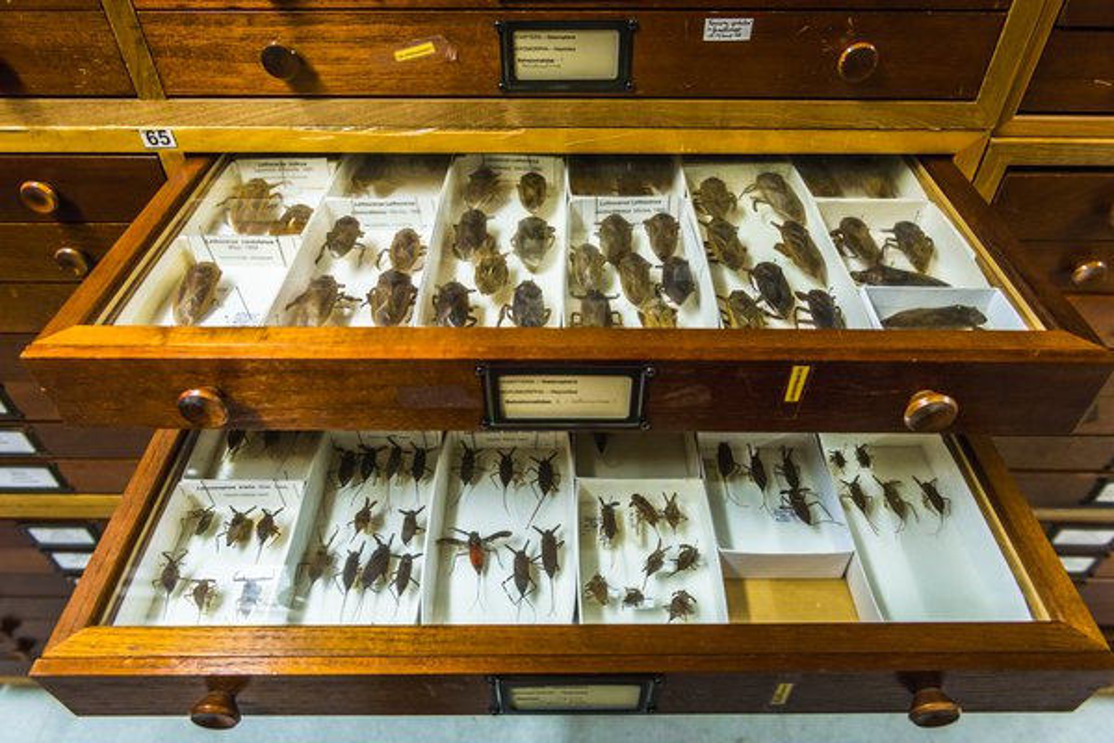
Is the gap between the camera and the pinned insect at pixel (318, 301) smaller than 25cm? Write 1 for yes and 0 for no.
0

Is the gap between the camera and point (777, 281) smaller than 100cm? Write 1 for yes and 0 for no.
1

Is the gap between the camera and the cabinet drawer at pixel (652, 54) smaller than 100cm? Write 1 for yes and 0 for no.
1

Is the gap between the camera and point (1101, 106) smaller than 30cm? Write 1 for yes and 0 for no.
0

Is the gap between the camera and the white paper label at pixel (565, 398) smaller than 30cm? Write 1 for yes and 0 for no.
0

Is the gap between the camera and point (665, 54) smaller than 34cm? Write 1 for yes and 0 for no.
0

